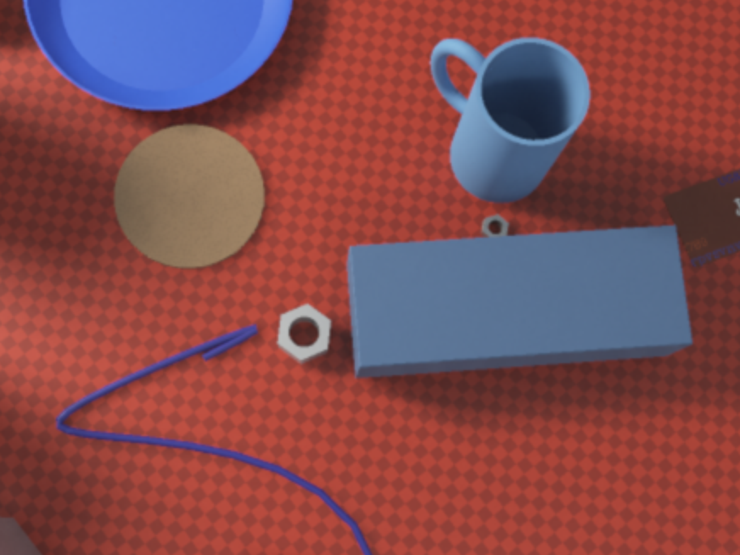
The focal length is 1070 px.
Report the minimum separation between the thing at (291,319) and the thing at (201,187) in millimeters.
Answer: about 55 millimeters
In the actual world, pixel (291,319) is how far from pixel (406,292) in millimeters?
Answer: about 80 millimeters
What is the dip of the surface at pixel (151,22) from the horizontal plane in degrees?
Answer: about 0°
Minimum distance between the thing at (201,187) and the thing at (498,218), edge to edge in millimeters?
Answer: about 148 millimeters
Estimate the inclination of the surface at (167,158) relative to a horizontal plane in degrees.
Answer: about 0°
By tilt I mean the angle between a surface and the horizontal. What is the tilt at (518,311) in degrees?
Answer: about 0°
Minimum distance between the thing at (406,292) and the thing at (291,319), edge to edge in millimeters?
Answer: about 14 millimeters
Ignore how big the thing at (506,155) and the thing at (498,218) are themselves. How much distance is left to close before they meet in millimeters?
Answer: about 11 millimeters
